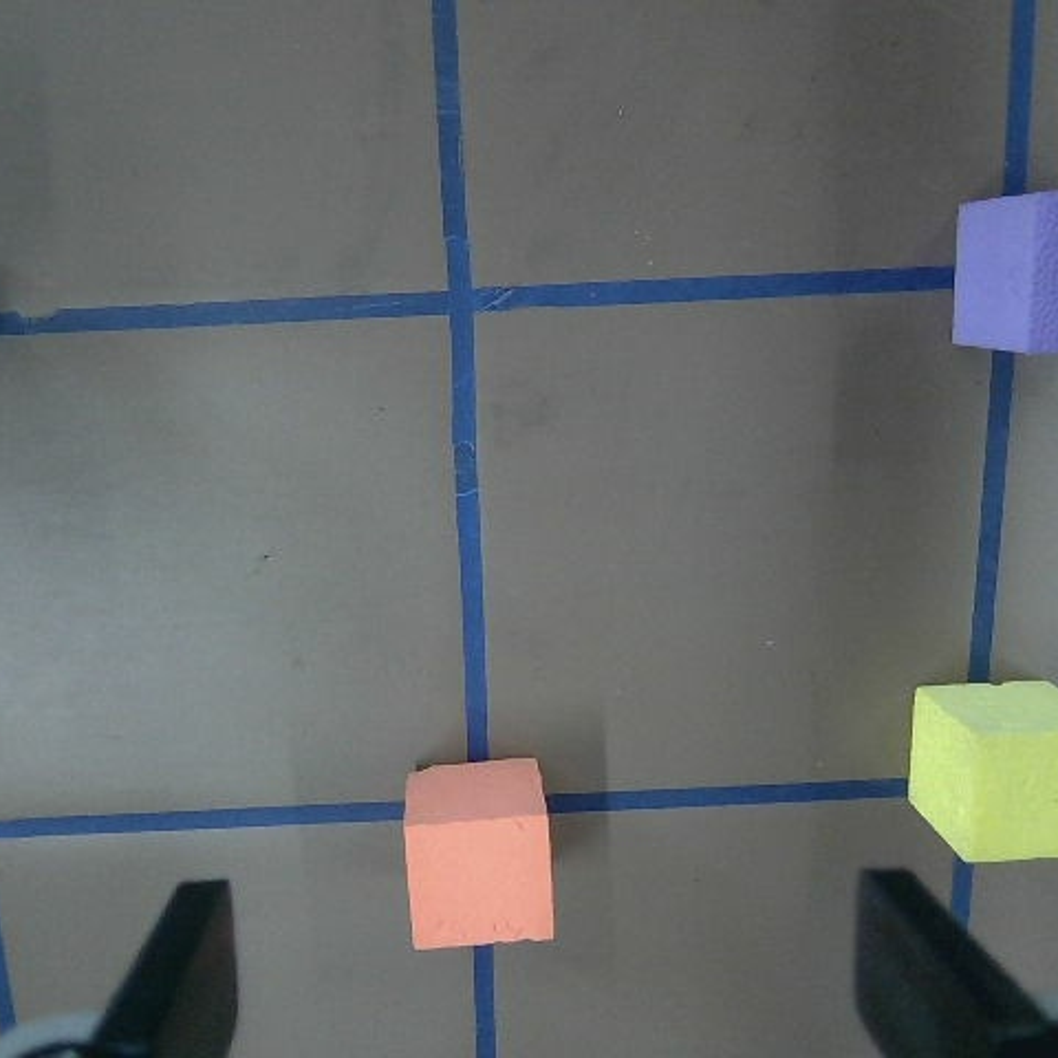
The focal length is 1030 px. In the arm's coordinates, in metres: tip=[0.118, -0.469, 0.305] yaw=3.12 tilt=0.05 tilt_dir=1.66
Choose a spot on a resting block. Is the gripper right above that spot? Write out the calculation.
Resting block: at (1015, 759)
Going straight down, the gripper lands at: (487, 548)
Gap right in the image ≈ 0.216 m
Gap up in the image ≈ -0.084 m
Image right, in the arm's axes = (cos(yaw), sin(yaw)) = (cos(3.12), sin(3.12)) = (-1.000, 0.022)
Image up, in the arm's axes = (-sin(yaw), cos(yaw)) = (-0.022, -1.000)
Move = gap right × image right + gap up × image up = 0.216 × (-1.000, 0.022) + (-0.084) × (-0.022, -1.000) = (-0.214, 0.089) m
New position = tip + move = (0.118, -0.469) + (-0.214, 0.089) = (-0.096, -0.380) m
Length of the move = √((-0.214)² + 0.089²) = 0.232 m
Lined up (within 0.02 m)? 0.232 ≥ 0.02, so no
